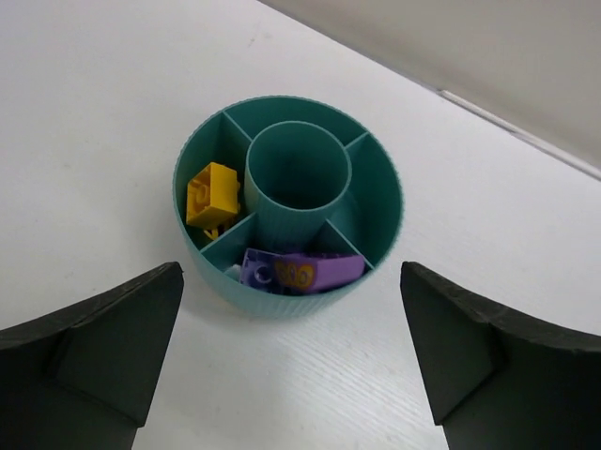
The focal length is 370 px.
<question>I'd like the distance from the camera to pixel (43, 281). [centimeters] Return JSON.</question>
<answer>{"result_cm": 27.5}</answer>
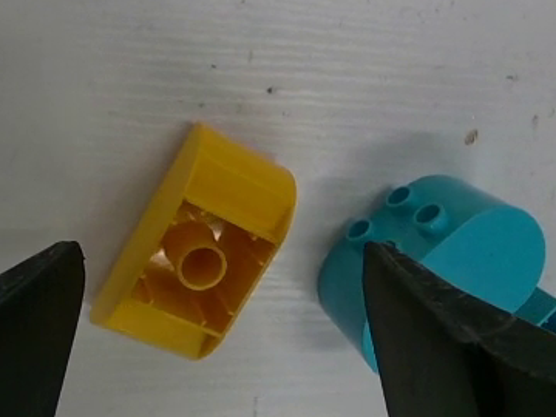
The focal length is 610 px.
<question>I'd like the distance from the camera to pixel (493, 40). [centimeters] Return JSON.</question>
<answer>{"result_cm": 18.8}</answer>
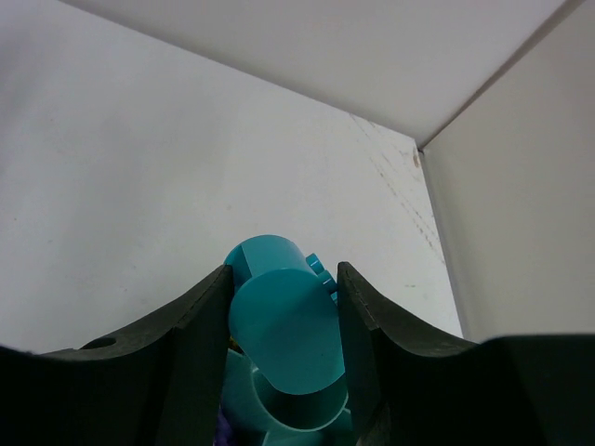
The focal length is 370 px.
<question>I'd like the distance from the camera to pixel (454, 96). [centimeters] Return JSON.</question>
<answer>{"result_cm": 57.9}</answer>
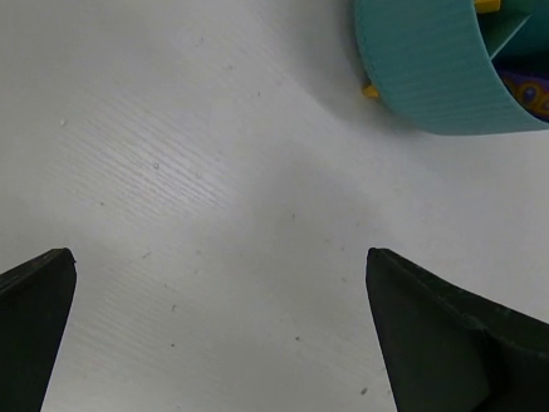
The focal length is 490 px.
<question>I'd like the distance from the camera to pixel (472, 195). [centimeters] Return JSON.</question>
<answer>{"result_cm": 39.1}</answer>
